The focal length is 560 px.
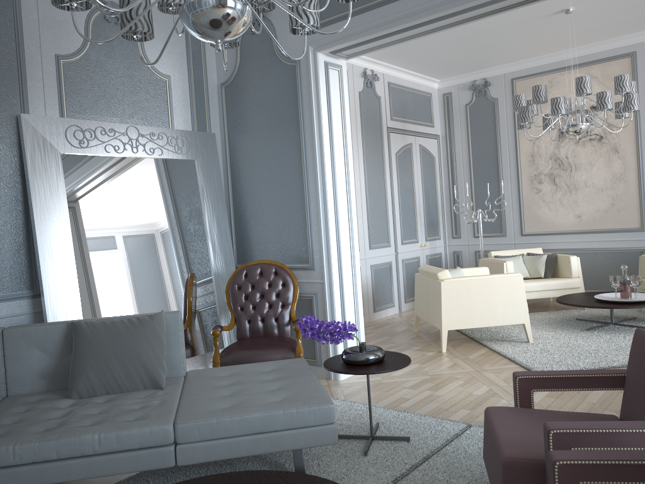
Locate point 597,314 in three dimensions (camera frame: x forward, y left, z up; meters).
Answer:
(5.28, -2.60, -0.78)

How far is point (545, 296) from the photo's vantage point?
5.53m

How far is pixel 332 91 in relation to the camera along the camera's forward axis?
3.80 meters

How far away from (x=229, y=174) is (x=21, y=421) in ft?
8.14

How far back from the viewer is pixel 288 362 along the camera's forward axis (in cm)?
282

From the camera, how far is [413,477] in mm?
2248

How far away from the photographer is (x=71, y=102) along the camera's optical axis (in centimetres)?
344

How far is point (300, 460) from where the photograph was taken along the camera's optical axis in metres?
2.34

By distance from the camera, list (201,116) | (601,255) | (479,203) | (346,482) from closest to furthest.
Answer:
(346,482) < (201,116) < (601,255) < (479,203)

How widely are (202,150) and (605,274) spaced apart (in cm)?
448

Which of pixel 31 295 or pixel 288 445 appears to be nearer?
pixel 288 445

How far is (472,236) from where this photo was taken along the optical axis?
273 inches

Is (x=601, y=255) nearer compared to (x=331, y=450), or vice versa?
(x=331, y=450)

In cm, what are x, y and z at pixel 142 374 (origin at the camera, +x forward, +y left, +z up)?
(246, 80, -63)

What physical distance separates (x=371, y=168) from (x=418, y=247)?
1256mm

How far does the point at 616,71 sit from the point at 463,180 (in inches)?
79.5

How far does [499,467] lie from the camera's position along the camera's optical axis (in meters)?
1.62

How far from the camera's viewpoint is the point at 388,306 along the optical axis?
19.9 feet

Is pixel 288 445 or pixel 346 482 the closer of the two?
pixel 288 445

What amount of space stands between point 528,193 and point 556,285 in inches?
53.9

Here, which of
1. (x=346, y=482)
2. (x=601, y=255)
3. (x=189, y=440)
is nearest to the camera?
(x=189, y=440)

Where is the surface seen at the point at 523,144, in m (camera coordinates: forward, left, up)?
(6.47, -2.33, 1.02)

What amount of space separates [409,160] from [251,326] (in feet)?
11.6
